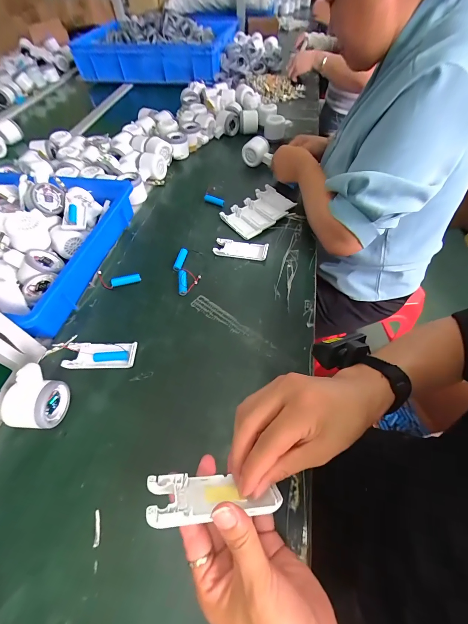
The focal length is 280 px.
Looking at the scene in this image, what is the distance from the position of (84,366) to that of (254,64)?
152.0 centimetres

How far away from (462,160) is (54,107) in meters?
1.74

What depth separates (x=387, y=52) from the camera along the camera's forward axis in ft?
1.50

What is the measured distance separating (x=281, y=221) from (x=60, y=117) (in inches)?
59.63

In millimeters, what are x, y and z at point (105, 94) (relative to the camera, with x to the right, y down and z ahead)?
(-597, -1011, 1280)

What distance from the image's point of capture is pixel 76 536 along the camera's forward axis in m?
0.30

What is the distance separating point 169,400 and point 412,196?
46.7 centimetres

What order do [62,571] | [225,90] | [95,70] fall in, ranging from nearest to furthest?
[62,571] < [225,90] < [95,70]

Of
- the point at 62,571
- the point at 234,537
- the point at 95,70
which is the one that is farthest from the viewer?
the point at 95,70

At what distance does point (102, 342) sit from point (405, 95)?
0.56 meters

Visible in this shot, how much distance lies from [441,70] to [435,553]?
57.3 centimetres

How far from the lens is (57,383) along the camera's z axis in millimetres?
369

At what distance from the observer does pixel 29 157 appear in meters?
0.74

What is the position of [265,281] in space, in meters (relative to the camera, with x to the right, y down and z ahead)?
(0.057, -0.056, 0.501)

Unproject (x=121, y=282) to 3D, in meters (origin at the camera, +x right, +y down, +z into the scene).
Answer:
(-0.206, -0.055, 0.504)

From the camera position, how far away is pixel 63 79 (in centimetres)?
142.8

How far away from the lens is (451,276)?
1.57 metres

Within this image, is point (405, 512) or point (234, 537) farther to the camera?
point (405, 512)

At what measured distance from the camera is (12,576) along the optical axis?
0.949 ft

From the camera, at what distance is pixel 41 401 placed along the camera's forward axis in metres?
0.35

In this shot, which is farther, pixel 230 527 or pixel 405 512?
pixel 405 512

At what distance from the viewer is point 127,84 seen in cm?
118.6
